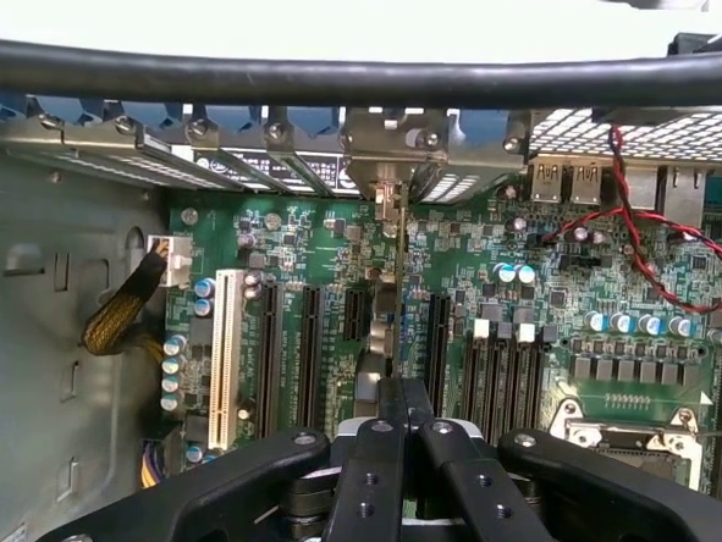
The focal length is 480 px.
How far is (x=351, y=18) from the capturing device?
0.081m

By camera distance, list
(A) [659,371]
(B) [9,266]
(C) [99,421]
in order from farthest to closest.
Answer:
(A) [659,371] > (C) [99,421] > (B) [9,266]

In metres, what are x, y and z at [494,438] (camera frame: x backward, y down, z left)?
(-0.234, 0.082, -0.065)

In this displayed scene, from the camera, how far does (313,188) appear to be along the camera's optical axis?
209 mm

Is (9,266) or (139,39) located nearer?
(139,39)

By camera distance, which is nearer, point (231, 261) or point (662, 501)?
point (662, 501)

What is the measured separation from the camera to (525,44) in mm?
81

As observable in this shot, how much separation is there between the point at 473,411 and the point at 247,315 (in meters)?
0.121

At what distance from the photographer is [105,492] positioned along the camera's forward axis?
0.213 meters

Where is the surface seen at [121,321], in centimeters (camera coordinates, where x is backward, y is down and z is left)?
(-17.4, 1.8, 8.7)

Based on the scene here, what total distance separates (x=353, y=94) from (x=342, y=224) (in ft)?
0.503

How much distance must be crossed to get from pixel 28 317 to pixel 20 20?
11.0cm

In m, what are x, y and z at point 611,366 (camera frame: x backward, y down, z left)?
(-0.229, 0.046, -0.120)

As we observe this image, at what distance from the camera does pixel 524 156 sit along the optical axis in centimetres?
12.4

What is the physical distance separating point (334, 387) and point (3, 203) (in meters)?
0.156

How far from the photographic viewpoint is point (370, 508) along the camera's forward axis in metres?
0.080

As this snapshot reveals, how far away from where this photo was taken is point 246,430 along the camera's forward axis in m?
0.240

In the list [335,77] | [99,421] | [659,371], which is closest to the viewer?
[335,77]

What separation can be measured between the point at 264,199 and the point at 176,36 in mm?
157

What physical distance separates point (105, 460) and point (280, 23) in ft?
0.680

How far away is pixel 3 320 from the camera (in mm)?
149

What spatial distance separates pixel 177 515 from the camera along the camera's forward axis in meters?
0.079

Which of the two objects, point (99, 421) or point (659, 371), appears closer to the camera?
point (99, 421)
